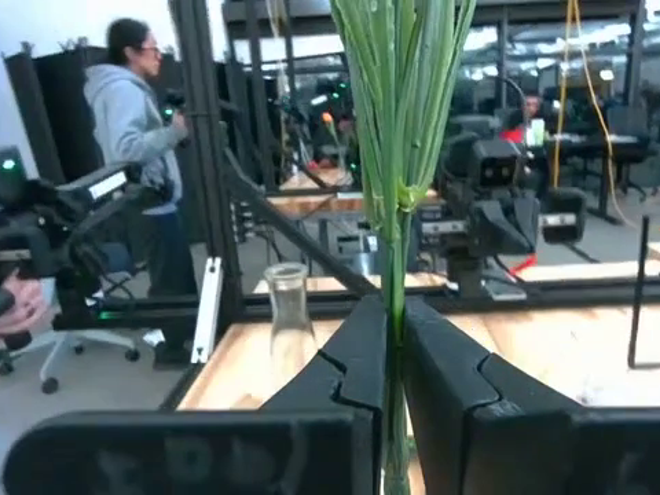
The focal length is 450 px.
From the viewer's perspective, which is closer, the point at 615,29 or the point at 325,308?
the point at 325,308

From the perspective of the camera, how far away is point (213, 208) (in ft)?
2.062

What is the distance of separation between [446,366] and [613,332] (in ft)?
1.996

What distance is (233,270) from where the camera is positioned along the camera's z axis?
0.654 meters

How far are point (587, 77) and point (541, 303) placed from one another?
155.27 inches

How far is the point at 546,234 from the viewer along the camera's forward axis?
1.591 ft

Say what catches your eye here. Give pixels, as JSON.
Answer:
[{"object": "small clear glass bottle", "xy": [288, 315]}]

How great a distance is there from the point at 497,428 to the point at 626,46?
476.8cm

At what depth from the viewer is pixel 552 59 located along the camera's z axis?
3761mm

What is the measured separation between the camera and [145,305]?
71.7 cm

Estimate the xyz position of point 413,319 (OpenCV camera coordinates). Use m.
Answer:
(0.017, 0.015, 0.090)

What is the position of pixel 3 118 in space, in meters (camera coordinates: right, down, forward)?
(-2.347, -0.926, 3.344)

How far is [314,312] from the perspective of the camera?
669 mm

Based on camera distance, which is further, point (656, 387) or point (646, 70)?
point (646, 70)

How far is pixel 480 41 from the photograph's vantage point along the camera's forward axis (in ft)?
12.590

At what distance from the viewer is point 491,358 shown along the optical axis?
0.072 meters

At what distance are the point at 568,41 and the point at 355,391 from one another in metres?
4.520

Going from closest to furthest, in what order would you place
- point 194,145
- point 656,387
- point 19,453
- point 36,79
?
point 19,453, point 656,387, point 194,145, point 36,79
